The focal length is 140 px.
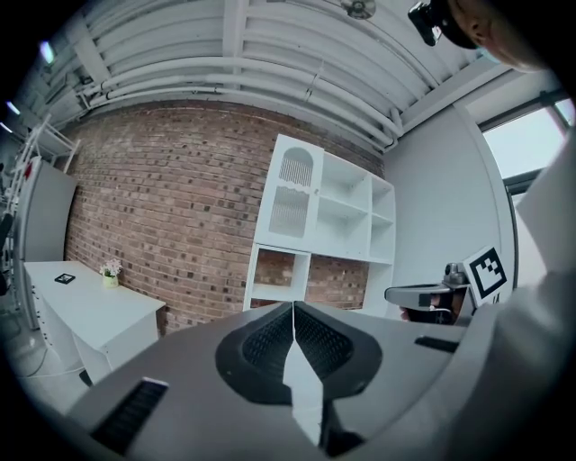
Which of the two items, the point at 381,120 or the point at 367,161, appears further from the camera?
the point at 367,161

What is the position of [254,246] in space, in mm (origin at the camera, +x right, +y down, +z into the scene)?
(-161, 68, 614)

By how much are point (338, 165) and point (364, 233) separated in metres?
0.50

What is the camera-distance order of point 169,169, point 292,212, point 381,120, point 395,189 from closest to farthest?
point 292,212 < point 169,169 < point 381,120 < point 395,189

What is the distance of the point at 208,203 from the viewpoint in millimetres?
850

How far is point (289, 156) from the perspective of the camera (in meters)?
0.70

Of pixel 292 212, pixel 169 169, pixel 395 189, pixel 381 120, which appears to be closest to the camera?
pixel 292 212

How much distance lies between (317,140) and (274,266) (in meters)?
1.21

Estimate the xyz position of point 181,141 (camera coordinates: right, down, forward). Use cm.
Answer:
(-88.2, -73.7, 81.4)

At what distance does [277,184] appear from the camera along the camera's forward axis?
663 millimetres

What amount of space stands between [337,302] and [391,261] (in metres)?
0.55

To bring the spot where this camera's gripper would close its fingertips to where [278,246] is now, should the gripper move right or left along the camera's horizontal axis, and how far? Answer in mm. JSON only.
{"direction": "left", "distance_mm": 57}

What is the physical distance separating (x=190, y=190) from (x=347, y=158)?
4.701ft

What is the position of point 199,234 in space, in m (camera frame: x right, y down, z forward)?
(-0.603, 0.020, 0.816)

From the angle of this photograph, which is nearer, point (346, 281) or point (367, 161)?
point (346, 281)

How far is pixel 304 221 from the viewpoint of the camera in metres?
0.68

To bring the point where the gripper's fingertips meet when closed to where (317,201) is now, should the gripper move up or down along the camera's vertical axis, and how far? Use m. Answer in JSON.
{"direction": "up", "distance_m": 0.216}

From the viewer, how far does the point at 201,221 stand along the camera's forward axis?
2.713 feet

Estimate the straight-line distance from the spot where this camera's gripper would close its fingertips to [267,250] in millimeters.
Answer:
834

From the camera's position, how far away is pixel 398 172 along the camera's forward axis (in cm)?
117.9

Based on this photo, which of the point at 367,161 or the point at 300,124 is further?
the point at 367,161

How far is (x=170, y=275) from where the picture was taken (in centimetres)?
73.0

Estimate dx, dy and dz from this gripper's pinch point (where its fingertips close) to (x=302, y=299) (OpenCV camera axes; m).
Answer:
(0.062, 0.291, 0.533)

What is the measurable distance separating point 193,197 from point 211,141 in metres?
0.49

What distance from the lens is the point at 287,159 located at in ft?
2.27

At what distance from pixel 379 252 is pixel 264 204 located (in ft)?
3.09

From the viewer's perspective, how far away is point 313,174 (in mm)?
721
